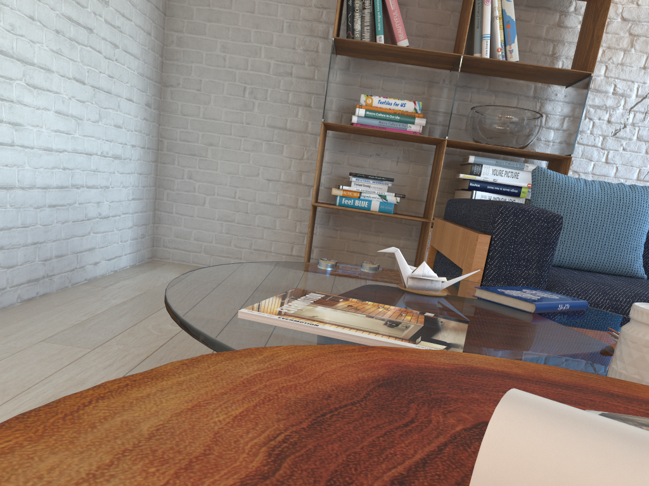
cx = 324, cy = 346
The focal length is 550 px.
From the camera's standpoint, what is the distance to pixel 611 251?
2.24 m

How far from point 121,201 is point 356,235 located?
4.53 ft

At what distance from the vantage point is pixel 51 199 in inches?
89.8

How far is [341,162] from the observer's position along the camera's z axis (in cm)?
334

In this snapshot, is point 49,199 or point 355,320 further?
point 49,199

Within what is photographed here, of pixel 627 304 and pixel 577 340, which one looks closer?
pixel 577 340

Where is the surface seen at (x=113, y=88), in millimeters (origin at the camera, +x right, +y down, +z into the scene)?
(-1023, -1253, 2683)

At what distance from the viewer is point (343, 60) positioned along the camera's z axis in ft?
10.5

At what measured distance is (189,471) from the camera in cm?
31

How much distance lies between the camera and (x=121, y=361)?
5.67ft

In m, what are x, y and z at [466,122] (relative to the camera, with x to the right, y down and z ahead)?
(0.83, -1.31, 3.24)

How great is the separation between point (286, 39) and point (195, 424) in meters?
3.35

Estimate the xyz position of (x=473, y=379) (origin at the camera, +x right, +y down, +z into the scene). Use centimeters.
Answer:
(15, 3, 56)

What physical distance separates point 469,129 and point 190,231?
178 centimetres

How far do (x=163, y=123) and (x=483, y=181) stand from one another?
193cm

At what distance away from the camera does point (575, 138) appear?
285cm

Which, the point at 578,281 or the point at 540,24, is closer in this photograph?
the point at 578,281

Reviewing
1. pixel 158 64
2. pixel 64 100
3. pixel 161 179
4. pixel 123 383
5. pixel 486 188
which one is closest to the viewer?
pixel 123 383

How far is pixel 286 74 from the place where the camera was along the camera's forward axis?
3.23 m

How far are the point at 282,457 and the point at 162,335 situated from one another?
1.80 metres

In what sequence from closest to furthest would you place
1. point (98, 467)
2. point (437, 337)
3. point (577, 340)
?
point (98, 467) → point (437, 337) → point (577, 340)

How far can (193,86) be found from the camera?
3.28 meters

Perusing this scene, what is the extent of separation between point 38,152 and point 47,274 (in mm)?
496
